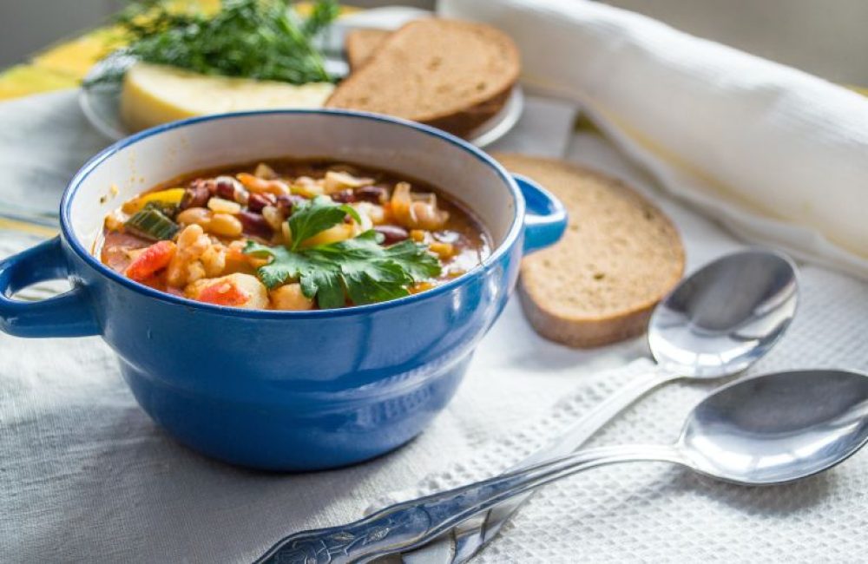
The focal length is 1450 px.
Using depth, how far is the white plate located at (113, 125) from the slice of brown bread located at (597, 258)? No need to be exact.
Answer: 20 centimetres.
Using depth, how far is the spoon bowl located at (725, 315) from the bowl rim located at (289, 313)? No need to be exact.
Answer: 17 centimetres.
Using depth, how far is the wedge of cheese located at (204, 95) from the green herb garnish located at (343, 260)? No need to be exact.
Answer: 20 centimetres.
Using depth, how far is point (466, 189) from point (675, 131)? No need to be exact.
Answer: 16 centimetres.
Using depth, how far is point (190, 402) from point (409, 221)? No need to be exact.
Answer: 9 centimetres.
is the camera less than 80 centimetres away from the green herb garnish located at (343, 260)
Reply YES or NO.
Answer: YES.
